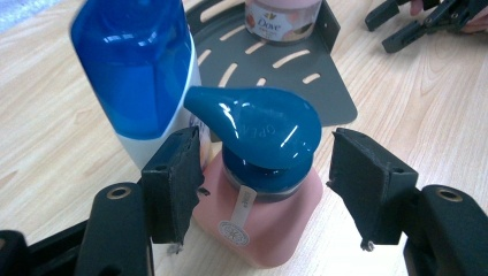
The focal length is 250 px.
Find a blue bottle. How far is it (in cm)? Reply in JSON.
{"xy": [131, 37], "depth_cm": 7.8}
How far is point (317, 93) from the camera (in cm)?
27.9
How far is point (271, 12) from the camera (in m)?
0.279
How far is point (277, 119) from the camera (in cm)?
8.6
